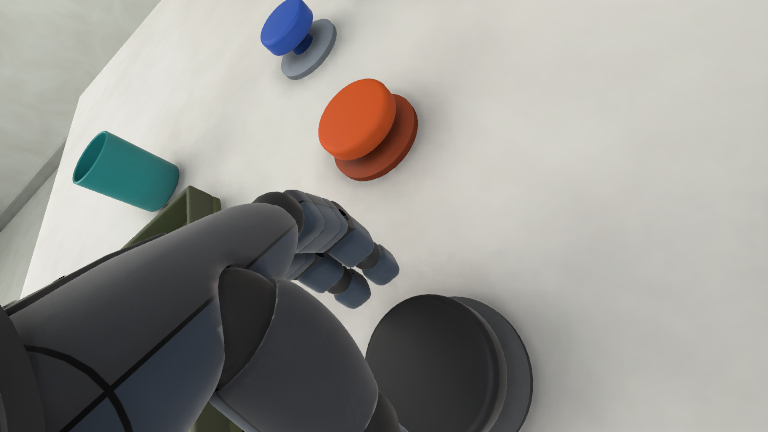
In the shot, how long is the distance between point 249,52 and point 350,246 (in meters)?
0.440

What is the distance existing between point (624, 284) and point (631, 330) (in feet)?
0.066

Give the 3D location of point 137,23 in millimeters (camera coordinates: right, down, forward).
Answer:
(-2371, -1852, 3499)

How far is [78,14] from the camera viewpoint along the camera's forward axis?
3301mm

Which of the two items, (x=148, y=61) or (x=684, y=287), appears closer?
(x=684, y=287)

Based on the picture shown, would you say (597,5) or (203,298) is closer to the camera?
(203,298)

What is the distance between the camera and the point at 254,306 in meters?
0.068

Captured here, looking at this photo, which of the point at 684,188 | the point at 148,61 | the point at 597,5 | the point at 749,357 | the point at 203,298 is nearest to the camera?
the point at 203,298

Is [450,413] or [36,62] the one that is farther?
[36,62]

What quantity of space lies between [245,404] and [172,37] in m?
0.862

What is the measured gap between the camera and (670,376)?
146 millimetres

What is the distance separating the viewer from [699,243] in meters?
0.156

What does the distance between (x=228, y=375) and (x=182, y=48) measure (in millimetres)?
762

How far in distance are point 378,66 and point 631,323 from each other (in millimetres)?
271

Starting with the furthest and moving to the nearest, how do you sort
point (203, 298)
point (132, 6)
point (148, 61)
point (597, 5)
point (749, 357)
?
1. point (132, 6)
2. point (148, 61)
3. point (597, 5)
4. point (749, 357)
5. point (203, 298)

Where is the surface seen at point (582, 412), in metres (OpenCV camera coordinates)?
(0.085, 0.084, 0.156)

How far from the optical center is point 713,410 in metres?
0.136

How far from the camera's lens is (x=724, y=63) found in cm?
17.7

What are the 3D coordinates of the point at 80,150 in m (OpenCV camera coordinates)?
(-0.652, -0.141, 0.782)

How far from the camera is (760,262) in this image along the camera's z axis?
144mm

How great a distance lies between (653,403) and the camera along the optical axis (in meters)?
0.145

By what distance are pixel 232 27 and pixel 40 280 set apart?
523 mm

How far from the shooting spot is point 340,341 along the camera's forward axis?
76 mm
